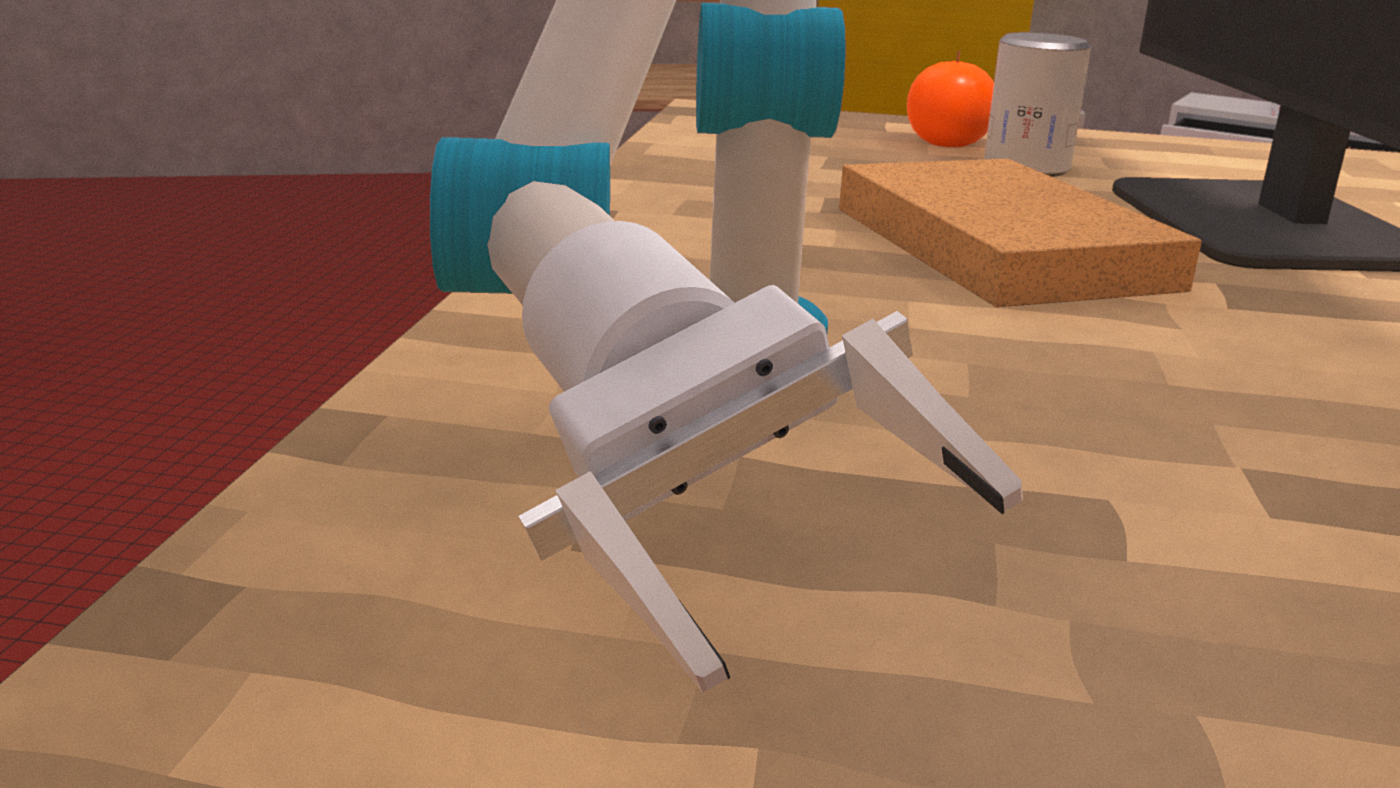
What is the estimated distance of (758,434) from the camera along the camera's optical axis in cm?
34.4

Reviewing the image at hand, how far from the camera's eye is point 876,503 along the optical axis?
496 millimetres

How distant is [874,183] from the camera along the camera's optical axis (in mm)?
857

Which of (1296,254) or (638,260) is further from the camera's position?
(1296,254)

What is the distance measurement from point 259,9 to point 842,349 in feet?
11.370

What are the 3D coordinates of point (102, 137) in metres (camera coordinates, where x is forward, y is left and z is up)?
(3.436, 1.669, 0.716)

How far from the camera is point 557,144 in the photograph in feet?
1.465

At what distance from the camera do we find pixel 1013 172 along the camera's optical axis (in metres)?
0.901

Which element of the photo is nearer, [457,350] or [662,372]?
[662,372]

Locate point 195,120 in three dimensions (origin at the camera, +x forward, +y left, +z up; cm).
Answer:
(347.5, 142.5, 77.2)

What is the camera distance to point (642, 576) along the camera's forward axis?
0.973 feet

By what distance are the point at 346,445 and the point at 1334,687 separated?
0.384m

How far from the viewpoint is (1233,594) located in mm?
444

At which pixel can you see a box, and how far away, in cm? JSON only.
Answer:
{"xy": [1017, 232], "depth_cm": 75.1}

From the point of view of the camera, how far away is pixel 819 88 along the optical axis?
531 mm

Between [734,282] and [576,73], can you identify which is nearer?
[576,73]

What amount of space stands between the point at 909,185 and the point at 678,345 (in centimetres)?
53.9

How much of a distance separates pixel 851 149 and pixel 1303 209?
38.3 centimetres
